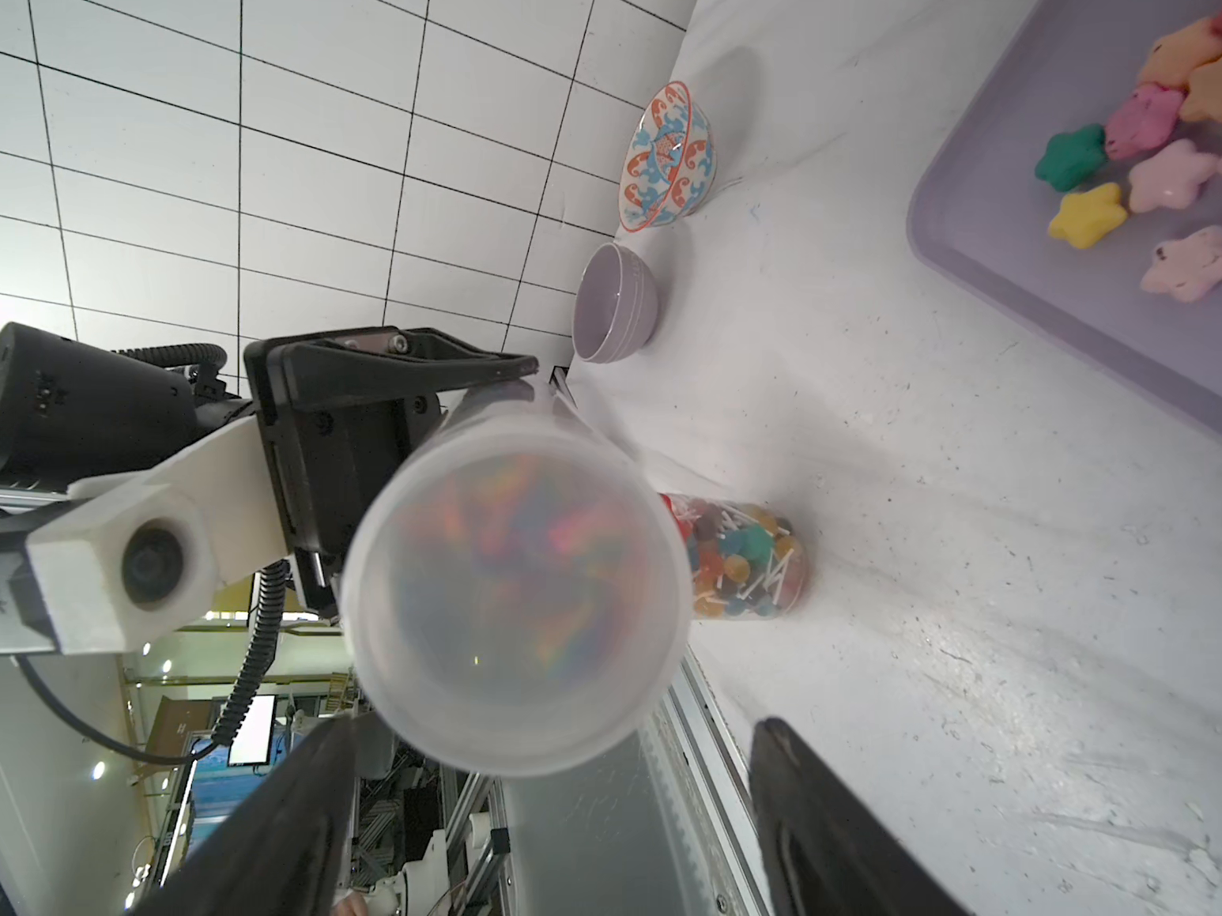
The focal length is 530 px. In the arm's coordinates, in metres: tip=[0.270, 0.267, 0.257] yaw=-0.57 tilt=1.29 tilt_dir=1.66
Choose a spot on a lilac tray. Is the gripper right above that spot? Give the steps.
Lilac tray: at (1069, 292)
Spot straight below the gripper: (1178, 722)
Error right in the image ≈ 0.021 m (measured parallel to the ground, though from here the point appears left of the landing spot)
Error up in the image ≈ 0.158 m
Image right, in the arm's axes = (cos(yaw), sin(yaw)) = (cos(-0.57), sin(-0.57)) = (0.842, -0.540)
Image up, in the arm's axes = (-sin(yaw), cos(yaw)) = (0.540, 0.842)
Move = error right × image right + error up × image up = 0.021 × (0.842, -0.540) + 0.158 × (0.540, 0.842) = (0.103, 0.122) m
New position = tip + move = (0.270, 0.267) + (0.103, 0.122) = (0.373, 0.389) m
Distance to move = √(0.103² + 0.122²) = 0.160 m
Lined up (within 0.02 m)? 0.160 ≥ 0.02, so no
